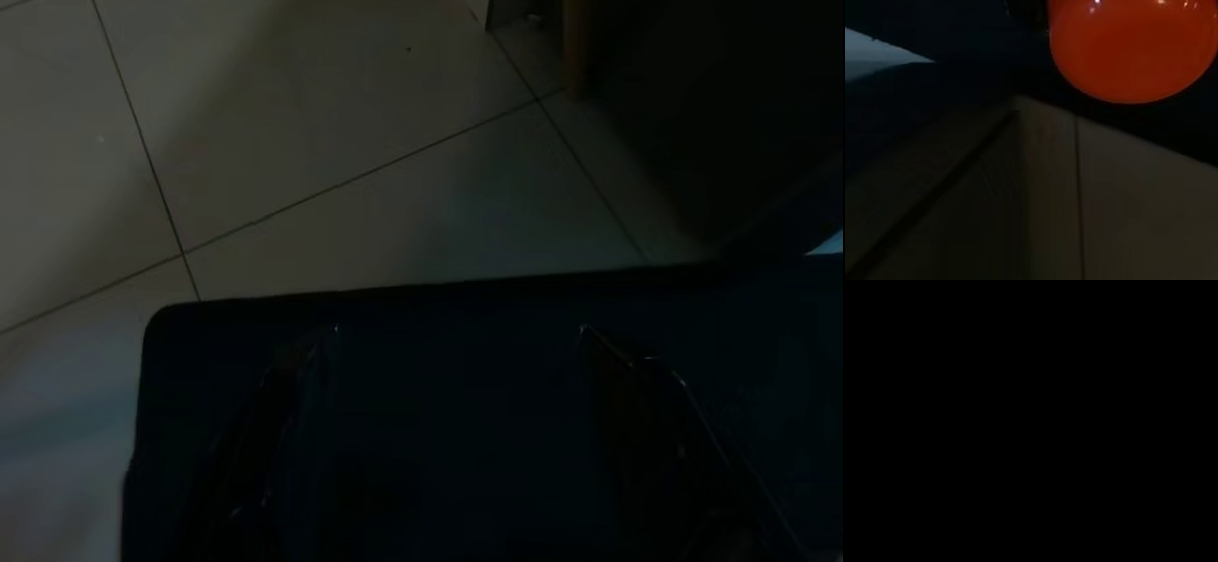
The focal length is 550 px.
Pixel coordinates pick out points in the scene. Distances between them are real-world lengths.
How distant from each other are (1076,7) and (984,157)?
0.569 meters

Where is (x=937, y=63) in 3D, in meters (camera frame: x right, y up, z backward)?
(-0.131, 0.108, -0.782)

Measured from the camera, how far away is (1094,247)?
33.43 inches

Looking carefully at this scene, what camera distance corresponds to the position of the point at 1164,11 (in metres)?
0.071

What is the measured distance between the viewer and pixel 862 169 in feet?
1.246

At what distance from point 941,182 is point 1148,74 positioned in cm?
43.8

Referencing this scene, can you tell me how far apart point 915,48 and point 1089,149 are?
0.285m

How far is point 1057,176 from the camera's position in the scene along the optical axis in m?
0.824

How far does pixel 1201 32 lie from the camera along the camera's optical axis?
0.074 meters

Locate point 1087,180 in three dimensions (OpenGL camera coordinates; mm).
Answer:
(84, -59, -820)

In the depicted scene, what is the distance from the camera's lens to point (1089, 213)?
83.5 cm

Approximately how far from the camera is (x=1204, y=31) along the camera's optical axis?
0.242ft

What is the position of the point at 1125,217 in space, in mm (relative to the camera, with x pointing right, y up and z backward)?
(140, -115, -828)

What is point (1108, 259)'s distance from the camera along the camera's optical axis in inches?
33.53

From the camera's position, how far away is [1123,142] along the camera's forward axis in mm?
792
